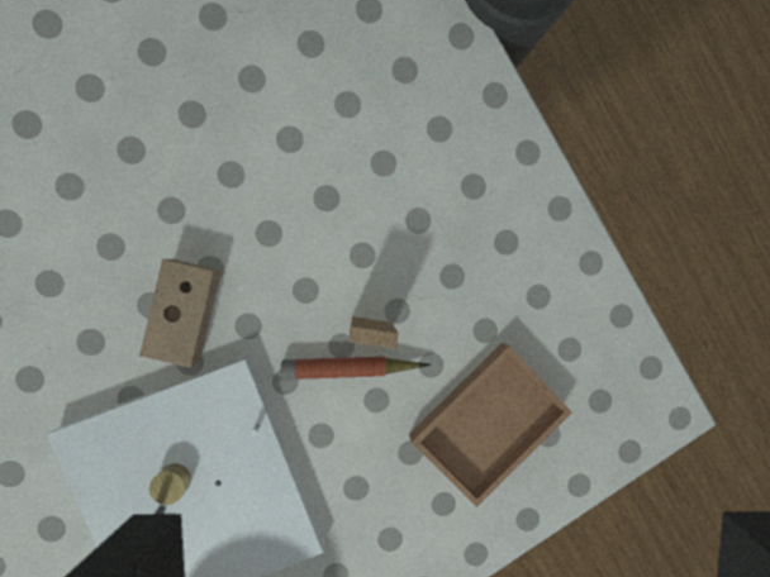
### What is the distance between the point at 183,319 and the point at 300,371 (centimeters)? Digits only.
9

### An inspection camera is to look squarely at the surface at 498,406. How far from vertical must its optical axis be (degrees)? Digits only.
0

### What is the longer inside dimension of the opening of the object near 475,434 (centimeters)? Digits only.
9

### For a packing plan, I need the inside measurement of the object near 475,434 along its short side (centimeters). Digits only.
6

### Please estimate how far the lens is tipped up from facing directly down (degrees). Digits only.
5

